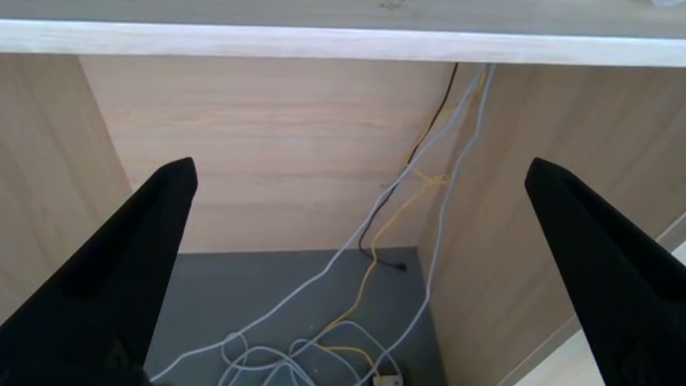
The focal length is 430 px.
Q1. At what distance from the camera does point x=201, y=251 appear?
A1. I'd estimate 45.8 in.

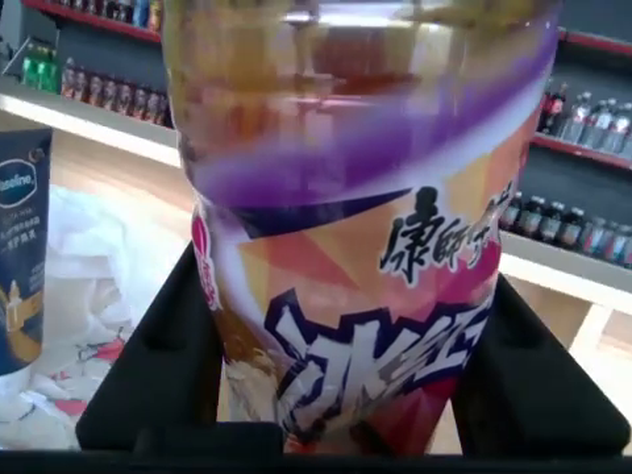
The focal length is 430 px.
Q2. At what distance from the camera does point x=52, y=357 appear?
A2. I'd estimate 13.8 in.

